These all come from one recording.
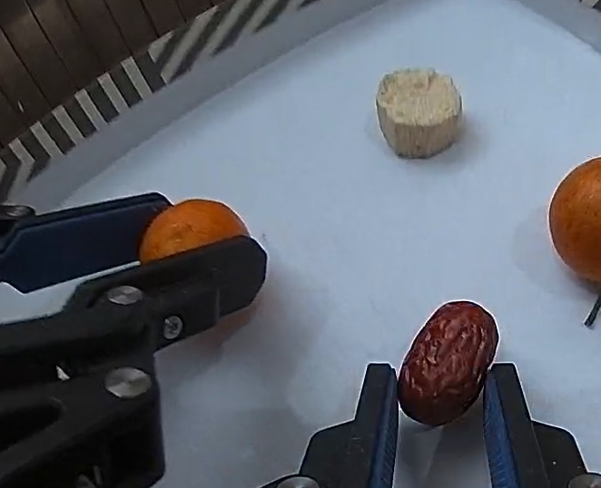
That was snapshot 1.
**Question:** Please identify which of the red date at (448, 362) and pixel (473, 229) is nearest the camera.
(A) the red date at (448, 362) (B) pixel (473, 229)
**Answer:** (A) the red date at (448, 362)

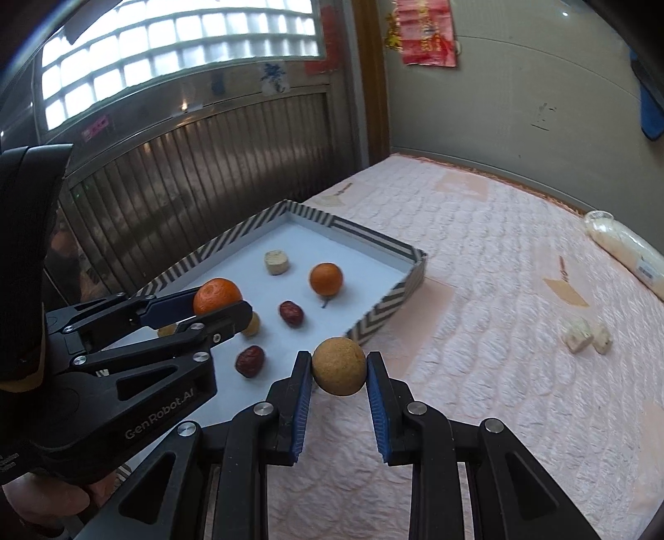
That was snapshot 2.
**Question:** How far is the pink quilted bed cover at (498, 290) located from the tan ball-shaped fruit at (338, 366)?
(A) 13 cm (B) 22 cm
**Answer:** (B) 22 cm

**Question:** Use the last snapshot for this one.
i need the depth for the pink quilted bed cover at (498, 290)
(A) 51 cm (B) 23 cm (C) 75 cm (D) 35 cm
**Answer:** (B) 23 cm

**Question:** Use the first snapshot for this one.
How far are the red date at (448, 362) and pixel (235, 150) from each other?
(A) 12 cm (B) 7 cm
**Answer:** (A) 12 cm

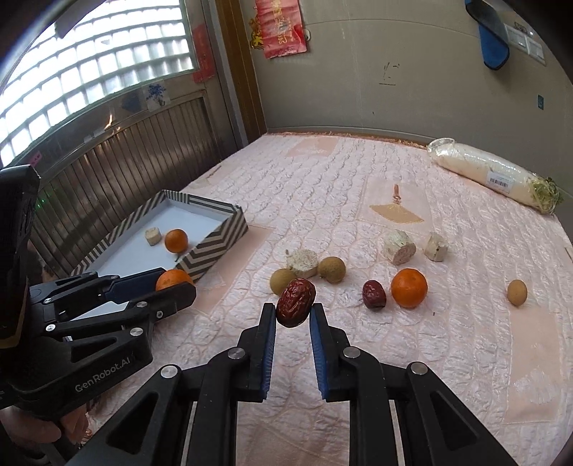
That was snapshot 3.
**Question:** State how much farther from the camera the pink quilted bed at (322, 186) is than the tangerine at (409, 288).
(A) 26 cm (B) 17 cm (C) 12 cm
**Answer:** (B) 17 cm

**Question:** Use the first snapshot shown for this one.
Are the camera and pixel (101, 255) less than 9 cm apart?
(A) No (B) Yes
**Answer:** (A) No

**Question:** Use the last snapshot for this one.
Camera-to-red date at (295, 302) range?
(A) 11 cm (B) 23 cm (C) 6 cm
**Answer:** (A) 11 cm

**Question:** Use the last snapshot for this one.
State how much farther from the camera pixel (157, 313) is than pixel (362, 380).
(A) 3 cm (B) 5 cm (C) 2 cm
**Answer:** (B) 5 cm

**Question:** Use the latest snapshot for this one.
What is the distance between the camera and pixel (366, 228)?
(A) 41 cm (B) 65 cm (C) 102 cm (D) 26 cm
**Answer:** (D) 26 cm

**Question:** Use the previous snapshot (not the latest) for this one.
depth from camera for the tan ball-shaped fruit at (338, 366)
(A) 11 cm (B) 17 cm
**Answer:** (A) 11 cm

